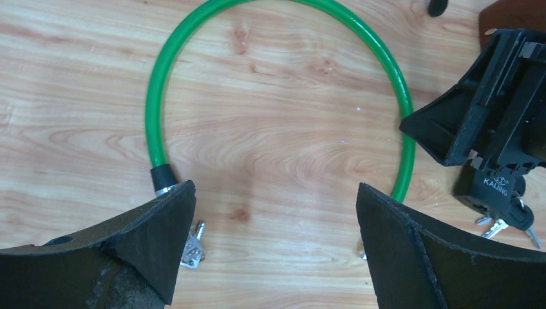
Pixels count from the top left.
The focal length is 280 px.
The sideways correction needed to align the end effector with the key at (499, 225) is 25.4 centimetres right.
The estimated depth of the key at (499, 225) from the camera is 31.4 centimetres.
